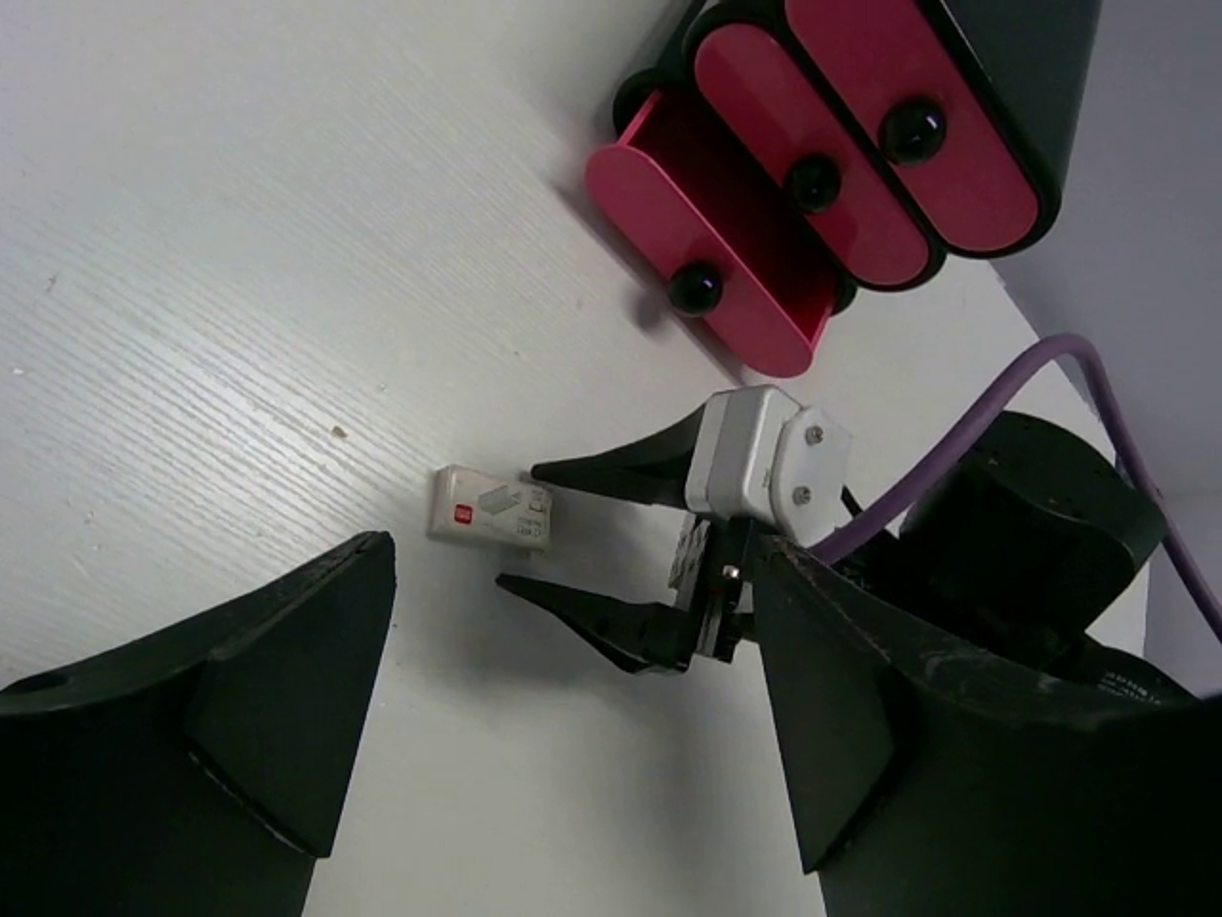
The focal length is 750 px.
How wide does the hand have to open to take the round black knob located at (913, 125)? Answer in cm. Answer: 2.9 centimetres
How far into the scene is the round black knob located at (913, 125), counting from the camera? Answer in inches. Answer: 13.5 inches
